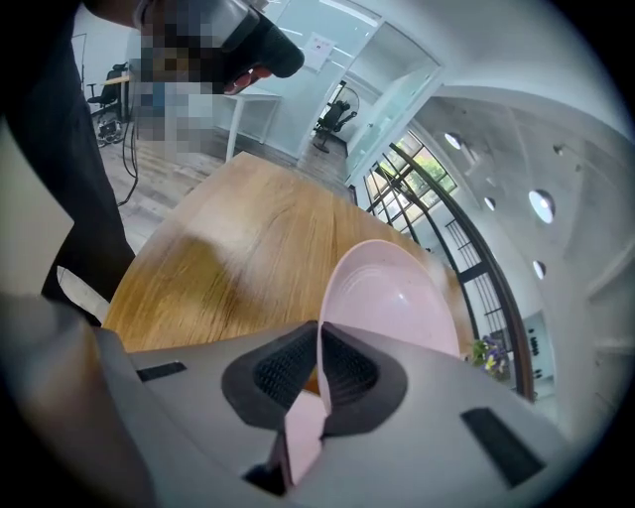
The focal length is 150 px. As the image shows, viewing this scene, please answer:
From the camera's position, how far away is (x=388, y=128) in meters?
1.581

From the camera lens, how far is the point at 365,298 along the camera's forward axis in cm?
16.6

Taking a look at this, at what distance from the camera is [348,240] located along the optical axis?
1.002 ft

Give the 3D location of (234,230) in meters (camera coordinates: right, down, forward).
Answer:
(-0.120, -0.029, 0.196)

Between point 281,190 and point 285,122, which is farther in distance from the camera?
point 285,122

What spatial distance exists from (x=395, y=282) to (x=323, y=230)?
15.7 centimetres

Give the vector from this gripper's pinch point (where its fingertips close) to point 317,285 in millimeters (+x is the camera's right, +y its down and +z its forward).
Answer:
(4, -3, 109)

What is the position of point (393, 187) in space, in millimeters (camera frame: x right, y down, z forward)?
(878, -756, 1586)

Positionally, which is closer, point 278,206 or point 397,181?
point 278,206

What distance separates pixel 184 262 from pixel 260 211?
0.451 ft

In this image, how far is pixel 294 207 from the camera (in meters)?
0.279

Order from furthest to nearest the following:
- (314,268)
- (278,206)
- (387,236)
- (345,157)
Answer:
(345,157), (387,236), (278,206), (314,268)

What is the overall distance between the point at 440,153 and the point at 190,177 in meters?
5.893

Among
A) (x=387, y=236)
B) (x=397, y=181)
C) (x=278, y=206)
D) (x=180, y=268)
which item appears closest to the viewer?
(x=180, y=268)

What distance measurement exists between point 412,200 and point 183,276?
19.814 ft

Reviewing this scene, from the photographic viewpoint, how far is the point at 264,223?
0.227m

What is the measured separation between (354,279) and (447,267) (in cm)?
69.3

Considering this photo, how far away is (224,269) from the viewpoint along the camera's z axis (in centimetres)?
16.4

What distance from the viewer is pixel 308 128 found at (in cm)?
174.1

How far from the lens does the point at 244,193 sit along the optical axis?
23.8 cm

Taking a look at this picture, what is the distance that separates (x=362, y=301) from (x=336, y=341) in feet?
0.278

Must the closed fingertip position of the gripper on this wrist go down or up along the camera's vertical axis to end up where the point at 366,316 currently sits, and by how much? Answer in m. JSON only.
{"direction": "down", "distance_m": 0.021}

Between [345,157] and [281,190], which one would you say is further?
[345,157]

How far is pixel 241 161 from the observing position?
279mm

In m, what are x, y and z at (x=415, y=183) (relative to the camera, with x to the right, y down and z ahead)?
(3.412, -2.414, 4.518)

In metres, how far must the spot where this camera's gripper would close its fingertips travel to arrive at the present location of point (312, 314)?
0.087

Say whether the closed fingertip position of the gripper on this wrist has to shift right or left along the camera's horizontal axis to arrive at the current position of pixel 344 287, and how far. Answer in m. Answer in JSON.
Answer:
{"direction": "right", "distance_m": 0.034}
